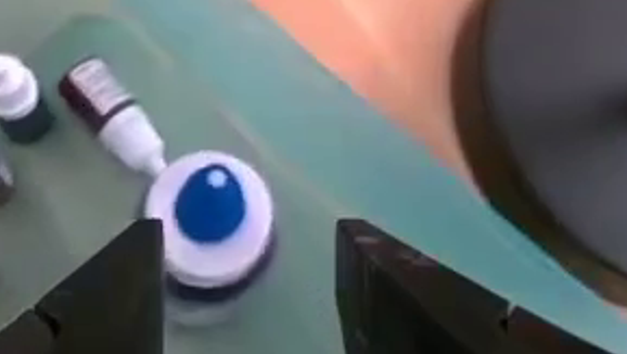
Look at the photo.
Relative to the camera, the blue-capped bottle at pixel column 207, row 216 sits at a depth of 6 in.
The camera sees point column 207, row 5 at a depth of 10 in.
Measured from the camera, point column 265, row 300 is 9 in away.
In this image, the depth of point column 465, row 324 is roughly 3 in.
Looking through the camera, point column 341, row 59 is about 11 in away.
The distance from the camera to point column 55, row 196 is 9 in.
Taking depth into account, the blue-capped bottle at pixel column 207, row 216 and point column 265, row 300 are 4 in apart.
